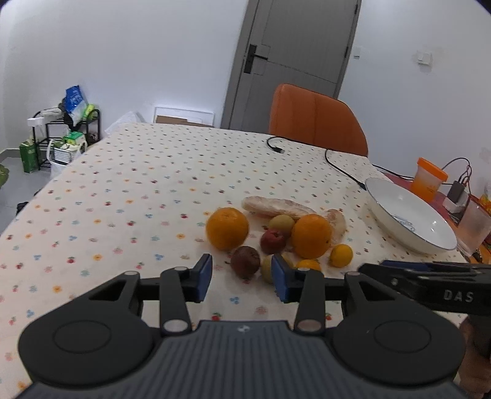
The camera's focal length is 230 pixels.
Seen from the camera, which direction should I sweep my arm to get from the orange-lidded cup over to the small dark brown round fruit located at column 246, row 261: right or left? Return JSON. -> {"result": "left"}
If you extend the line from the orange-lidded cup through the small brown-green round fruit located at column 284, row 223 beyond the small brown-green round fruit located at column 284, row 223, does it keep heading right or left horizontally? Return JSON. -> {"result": "left"}
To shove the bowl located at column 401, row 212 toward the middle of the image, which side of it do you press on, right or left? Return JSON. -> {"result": "right"}
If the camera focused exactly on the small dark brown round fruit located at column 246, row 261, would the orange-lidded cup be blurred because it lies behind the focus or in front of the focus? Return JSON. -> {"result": "behind the focus"}
